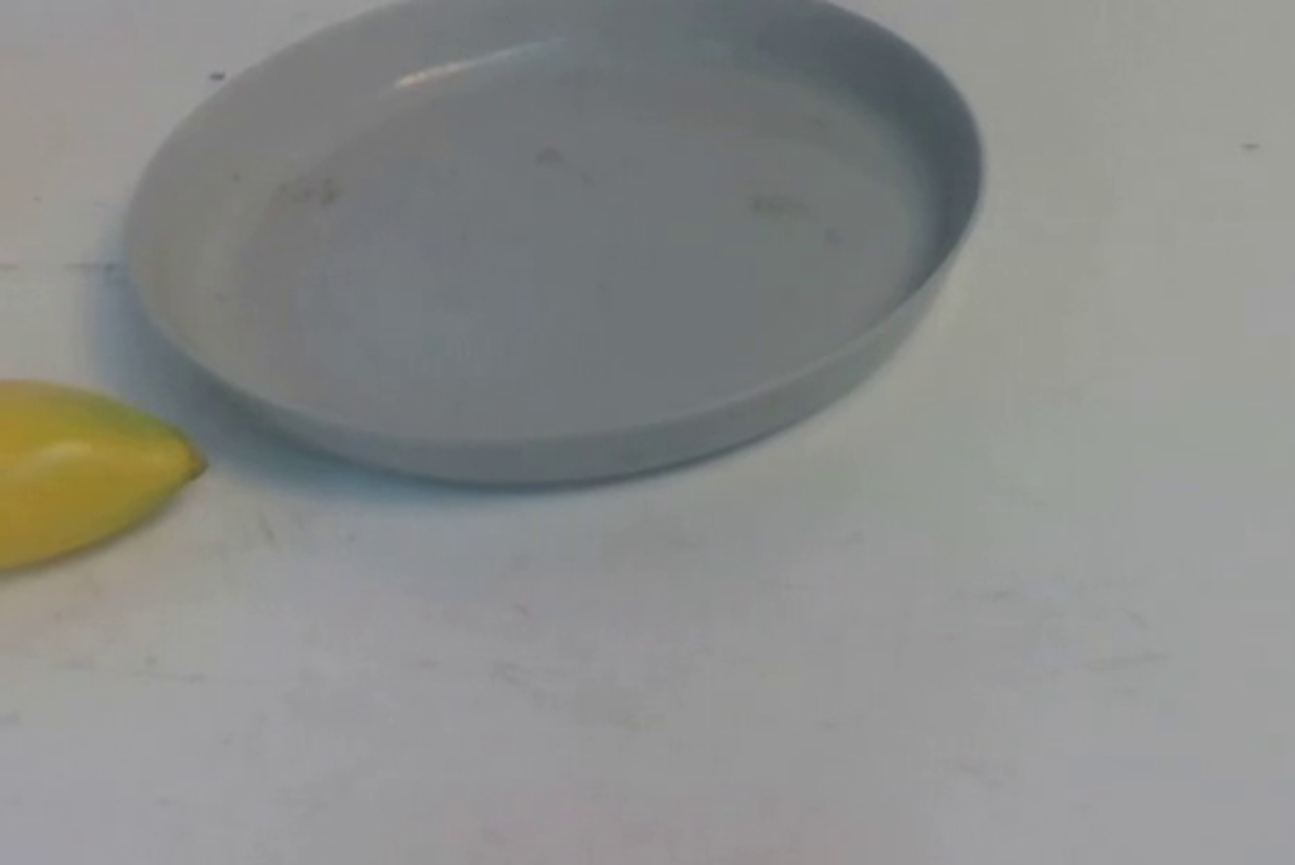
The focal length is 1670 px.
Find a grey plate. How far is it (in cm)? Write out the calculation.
Position in the image: (559, 226)
Edges: (123, 229), (965, 229)
Apparent span = 965 − 123 = 842 px
True span ≈ 18.0 cm
Depth = focal length × true span ÷ apparent span = 1670 × 18.0 ÷ 842 = 35.7 cm
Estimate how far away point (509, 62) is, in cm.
42.9
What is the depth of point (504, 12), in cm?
42.7
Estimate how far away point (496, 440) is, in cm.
30.5
